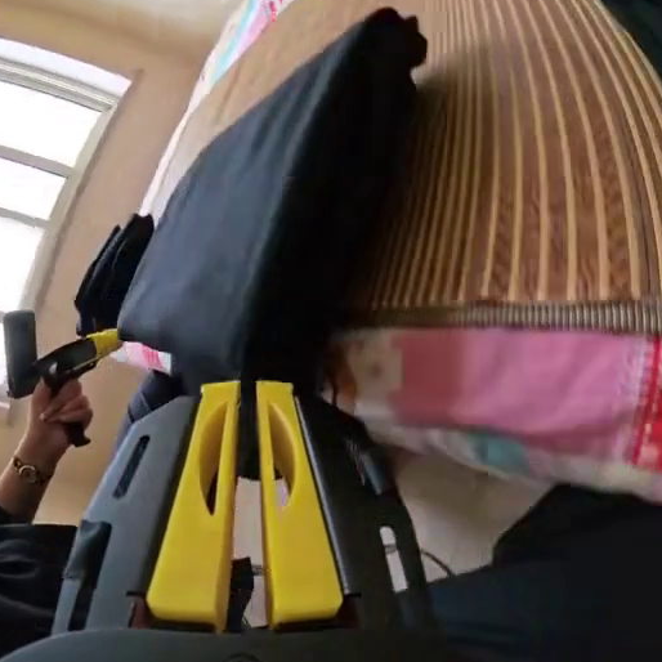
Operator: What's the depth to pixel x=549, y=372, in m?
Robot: 0.147 metres
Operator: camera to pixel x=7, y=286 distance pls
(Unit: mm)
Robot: 1323 millimetres
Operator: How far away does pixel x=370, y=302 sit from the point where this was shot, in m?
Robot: 0.241 metres
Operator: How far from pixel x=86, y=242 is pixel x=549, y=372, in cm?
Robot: 190.0 centimetres
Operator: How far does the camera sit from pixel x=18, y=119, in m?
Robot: 1.339 metres
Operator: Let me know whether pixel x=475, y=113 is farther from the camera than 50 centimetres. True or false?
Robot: false
